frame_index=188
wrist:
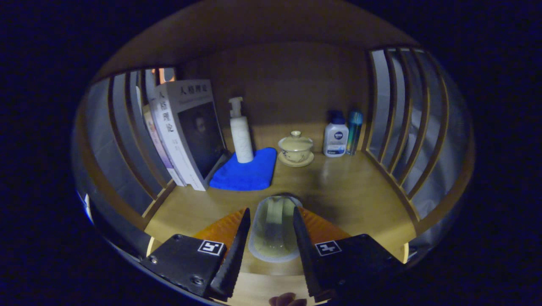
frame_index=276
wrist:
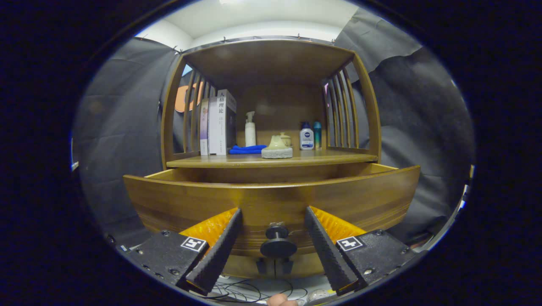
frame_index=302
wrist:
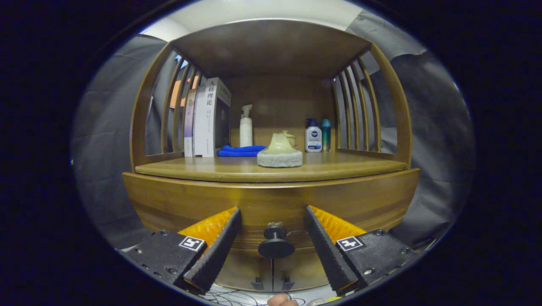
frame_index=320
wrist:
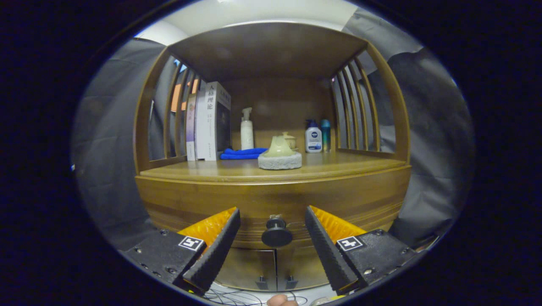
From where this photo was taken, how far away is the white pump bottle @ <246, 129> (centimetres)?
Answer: 45
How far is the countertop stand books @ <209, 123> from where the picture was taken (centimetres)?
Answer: 33
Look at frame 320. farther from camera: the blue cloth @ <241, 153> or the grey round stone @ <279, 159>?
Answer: blue cloth
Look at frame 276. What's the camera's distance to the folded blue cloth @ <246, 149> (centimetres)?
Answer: 45
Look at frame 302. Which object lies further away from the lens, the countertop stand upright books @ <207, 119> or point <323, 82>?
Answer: point <323, 82>
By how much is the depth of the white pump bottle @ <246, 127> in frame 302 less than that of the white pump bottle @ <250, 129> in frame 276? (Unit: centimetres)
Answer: 10
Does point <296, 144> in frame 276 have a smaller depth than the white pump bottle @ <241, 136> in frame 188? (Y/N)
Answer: N
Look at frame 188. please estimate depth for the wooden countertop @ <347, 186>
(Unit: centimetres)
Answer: 25
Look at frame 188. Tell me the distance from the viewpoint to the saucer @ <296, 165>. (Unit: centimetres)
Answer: 31
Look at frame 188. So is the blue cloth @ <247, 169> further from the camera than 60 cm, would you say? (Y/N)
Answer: N
